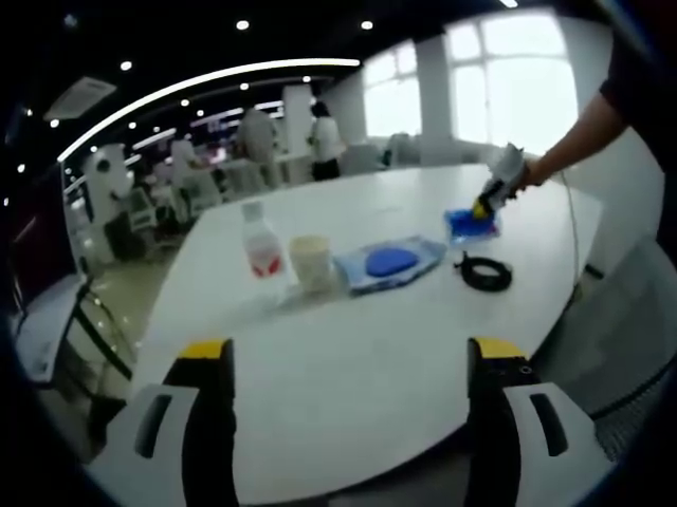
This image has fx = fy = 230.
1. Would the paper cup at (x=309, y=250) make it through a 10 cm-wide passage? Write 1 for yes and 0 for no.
1
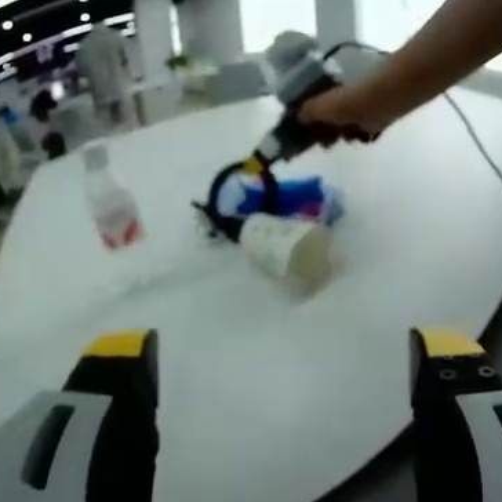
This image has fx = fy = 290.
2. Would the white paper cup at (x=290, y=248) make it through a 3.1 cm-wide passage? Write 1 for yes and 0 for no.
0
